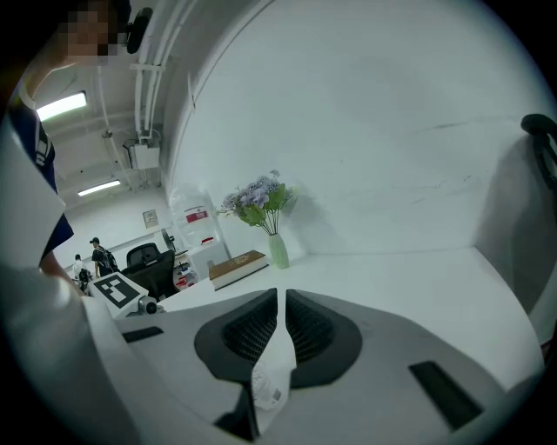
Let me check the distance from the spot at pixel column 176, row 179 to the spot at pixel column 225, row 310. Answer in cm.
282.7 centimeters.
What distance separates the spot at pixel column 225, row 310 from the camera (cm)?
6.7 centimeters.
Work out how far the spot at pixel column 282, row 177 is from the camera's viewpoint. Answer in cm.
50.7 centimeters.
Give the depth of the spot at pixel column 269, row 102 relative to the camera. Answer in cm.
43.9 centimeters.
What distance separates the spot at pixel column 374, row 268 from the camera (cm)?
28.8 centimeters.
